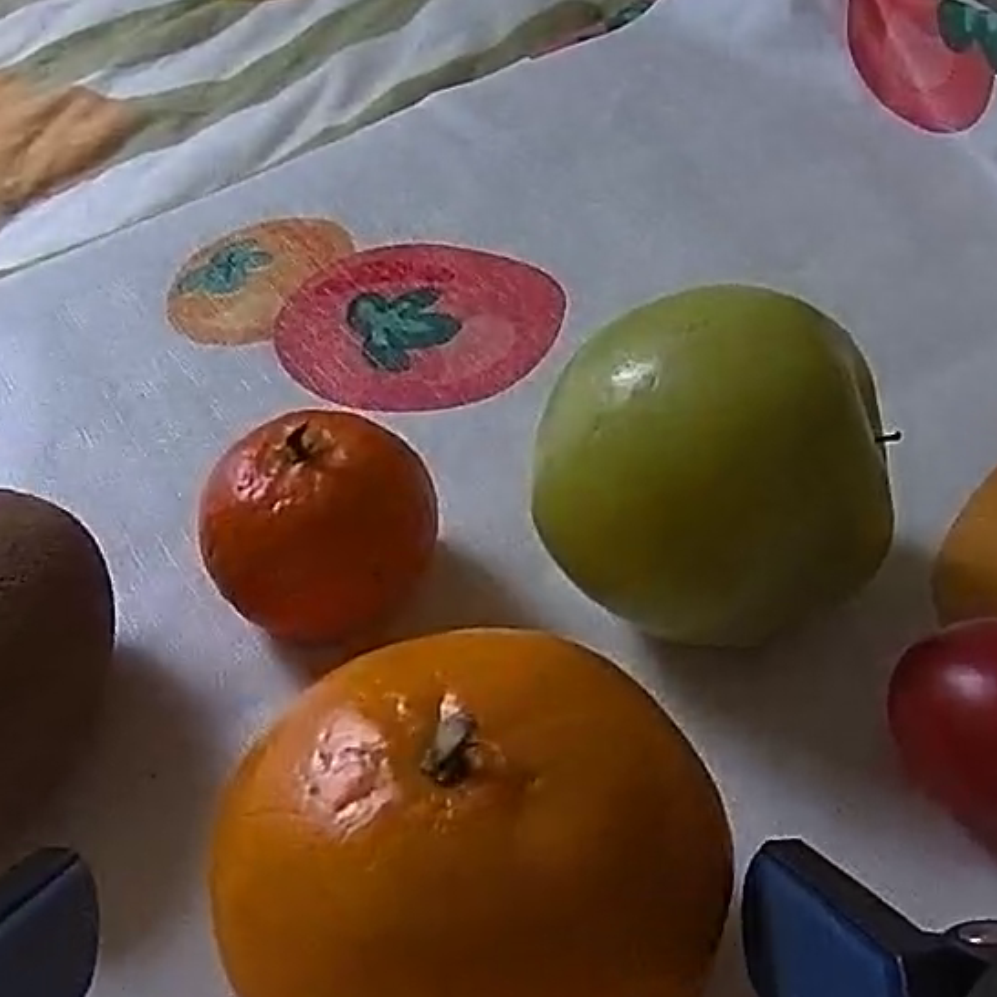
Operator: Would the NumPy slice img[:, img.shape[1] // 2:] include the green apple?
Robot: yes
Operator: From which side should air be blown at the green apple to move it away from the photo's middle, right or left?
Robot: left
